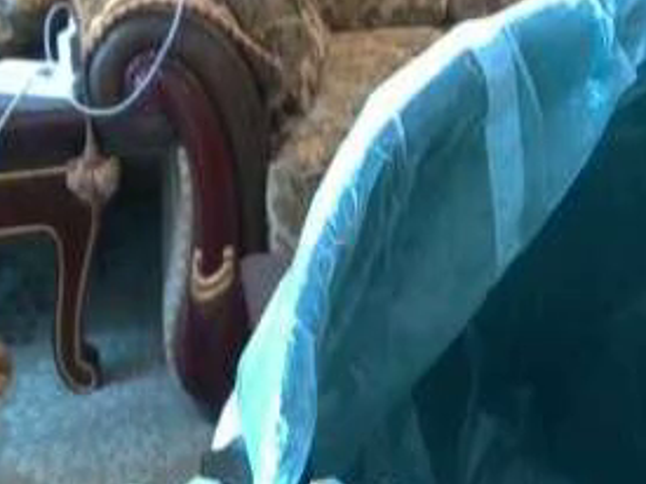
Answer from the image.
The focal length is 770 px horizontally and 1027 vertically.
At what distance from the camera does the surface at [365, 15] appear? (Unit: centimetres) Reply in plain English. The depth is 185cm.
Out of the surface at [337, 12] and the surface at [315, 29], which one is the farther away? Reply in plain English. the surface at [337, 12]
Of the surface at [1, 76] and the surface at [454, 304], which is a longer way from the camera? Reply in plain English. the surface at [1, 76]
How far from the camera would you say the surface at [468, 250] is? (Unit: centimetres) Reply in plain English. Roughly 20cm.
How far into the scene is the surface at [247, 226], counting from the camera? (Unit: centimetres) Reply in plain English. 140cm from the camera.
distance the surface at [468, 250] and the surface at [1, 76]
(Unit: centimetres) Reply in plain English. My estimate is 140cm.
